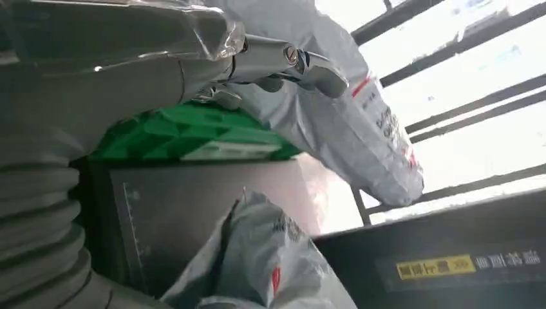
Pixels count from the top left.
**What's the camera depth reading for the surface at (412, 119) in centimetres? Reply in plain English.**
260.3 cm, roughly.

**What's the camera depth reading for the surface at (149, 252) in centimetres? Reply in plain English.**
21.8 cm, roughly.

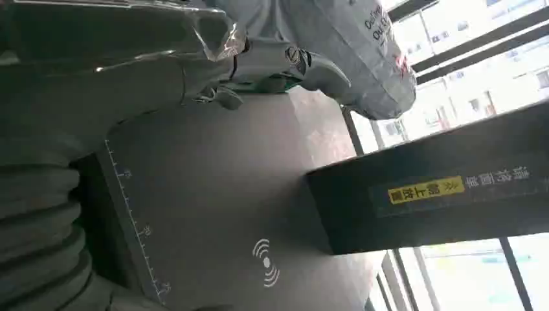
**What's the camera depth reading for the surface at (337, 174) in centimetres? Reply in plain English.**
41.5 cm, roughly.

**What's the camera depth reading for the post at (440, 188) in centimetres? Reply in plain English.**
34.3 cm, roughly.

